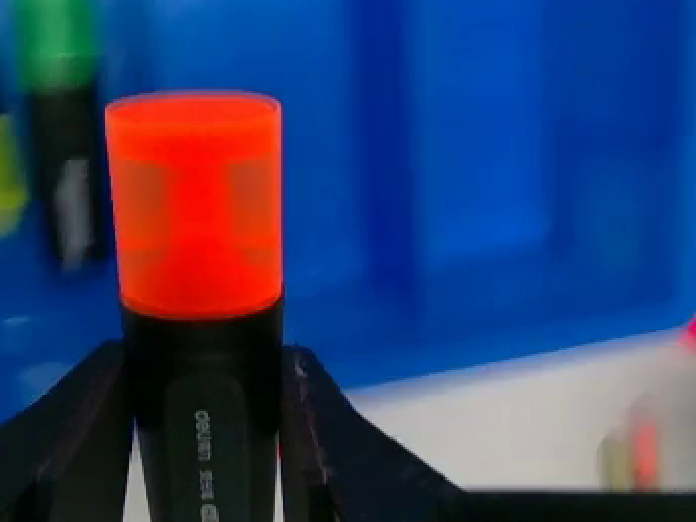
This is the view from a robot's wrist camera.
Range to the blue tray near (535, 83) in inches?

13.1 inches

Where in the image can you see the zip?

no zip visible

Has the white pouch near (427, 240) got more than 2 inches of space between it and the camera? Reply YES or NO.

not in frame

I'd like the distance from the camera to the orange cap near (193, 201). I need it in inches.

4.4 inches

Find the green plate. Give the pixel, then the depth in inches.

not in frame

